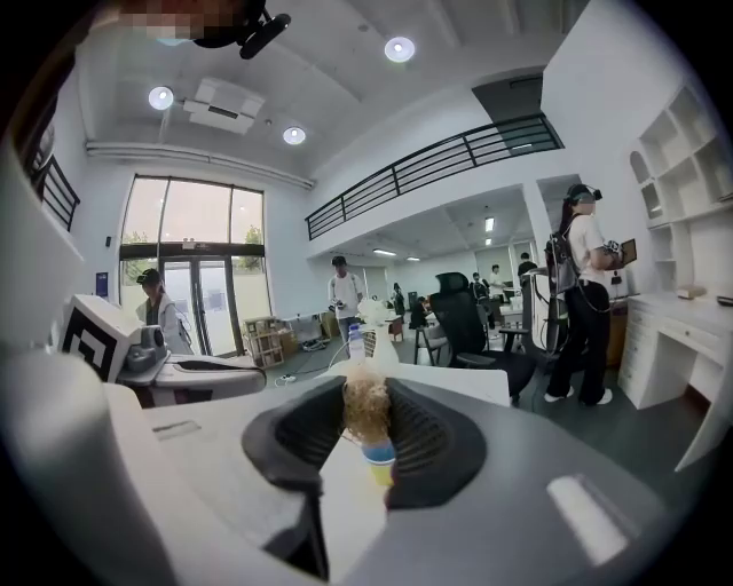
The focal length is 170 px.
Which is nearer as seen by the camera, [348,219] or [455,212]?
[455,212]

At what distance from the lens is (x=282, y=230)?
419.8cm

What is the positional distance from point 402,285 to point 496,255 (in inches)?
132.58

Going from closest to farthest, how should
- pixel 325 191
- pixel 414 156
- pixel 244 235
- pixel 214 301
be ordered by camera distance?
1. pixel 414 156
2. pixel 214 301
3. pixel 244 235
4. pixel 325 191

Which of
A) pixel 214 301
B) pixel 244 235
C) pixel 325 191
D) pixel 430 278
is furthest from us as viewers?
pixel 430 278

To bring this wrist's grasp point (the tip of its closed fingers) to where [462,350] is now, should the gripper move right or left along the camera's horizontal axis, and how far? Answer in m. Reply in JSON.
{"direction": "right", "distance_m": 0.688}

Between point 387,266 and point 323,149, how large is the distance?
4.34 m

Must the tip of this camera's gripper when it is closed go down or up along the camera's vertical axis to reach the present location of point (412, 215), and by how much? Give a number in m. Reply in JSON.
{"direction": "up", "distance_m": 1.421}

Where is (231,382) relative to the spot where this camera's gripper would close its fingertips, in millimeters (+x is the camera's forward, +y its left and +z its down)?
(8, 110, 25)

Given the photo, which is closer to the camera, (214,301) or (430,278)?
(214,301)

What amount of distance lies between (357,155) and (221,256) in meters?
4.08

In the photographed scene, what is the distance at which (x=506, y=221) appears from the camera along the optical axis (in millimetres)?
3479

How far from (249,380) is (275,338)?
127.34 inches

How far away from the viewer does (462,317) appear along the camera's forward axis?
1.21 metres

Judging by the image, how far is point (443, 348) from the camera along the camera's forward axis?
2.25 m

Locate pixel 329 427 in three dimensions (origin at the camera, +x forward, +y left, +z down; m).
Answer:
(0.081, 0.022, 0.076)

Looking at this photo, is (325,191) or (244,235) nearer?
(244,235)

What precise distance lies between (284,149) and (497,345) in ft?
22.11

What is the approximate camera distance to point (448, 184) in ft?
7.95

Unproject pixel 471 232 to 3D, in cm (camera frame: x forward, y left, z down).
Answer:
(427.3, -287.3, -165.9)

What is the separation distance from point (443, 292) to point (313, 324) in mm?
3877

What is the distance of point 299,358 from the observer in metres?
3.12

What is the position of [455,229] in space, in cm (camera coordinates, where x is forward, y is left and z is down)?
(407.3, -225.7, -163.4)

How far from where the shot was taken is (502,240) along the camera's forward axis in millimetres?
4659

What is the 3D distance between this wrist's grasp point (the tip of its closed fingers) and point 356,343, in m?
0.65

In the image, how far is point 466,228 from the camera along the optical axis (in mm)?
4027

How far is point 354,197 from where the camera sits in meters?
3.71
